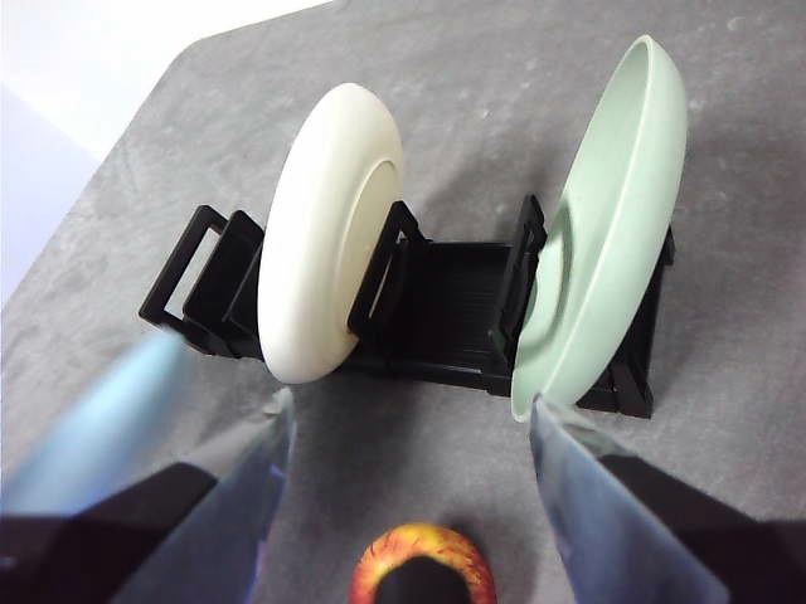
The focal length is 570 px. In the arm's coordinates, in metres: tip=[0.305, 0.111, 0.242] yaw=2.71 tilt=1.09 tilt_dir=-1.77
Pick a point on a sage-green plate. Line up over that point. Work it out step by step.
Sage-green plate: pixel (595, 307)
Spot straight below the gripper: (588, 598)
Error right in the picture ≈ 0.043 m
Error up in the picture ≈ 0.065 m
Picture right, in the arm's axes = (cos(yaw), sin(yaw)) = (cos(2.71), sin(2.71)) = (-0.908, 0.418)
Picture up, in the arm's axes = (-sin(yaw), cos(yaw)) = (-0.418, -0.908)
Move = error right × picture right + error up × picture up = 0.043 × (-0.908, 0.418) + 0.065 × (-0.418, -0.908) = (-0.066, -0.041) m
Goal = tip + move = (0.305, 0.111) + (-0.066, -0.041) = (0.239, 0.070) m
Distance to move = √((-0.066)² + (-0.041)²) = 0.078 m
Already lined up (within 0.02 m)? 0.078 ≥ 0.02, so no
